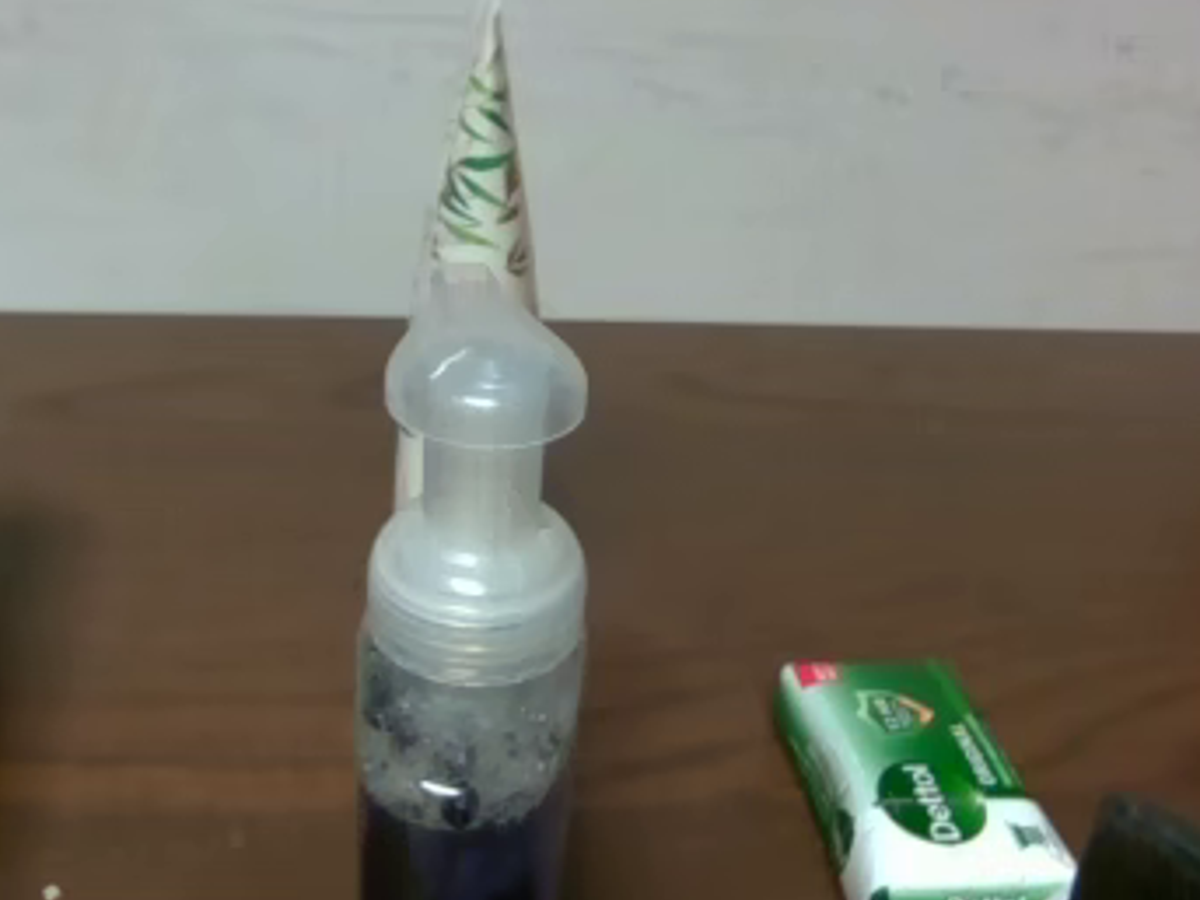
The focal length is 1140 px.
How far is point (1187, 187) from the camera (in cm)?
62.4
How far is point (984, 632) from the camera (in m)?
0.408
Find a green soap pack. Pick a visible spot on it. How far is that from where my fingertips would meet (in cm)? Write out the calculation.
Where the fingertips would meet: at (508, 881), depth ≈ 9.5 cm
Green soap pack: at (953, 859), depth ≈ 28.1 cm
Ahead = object depth - fingertip depth = 28.1 - 9.5 = 18.6 cm
Right of the fingertips ≈ 11.0 cm
Down from the fingertips ≈ 6.4 cm
Straight-line distance = √(ahead² + right² + down²) = √(18.6² + 11.0² + 6.4²) = 22.5 cm
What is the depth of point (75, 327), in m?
0.580
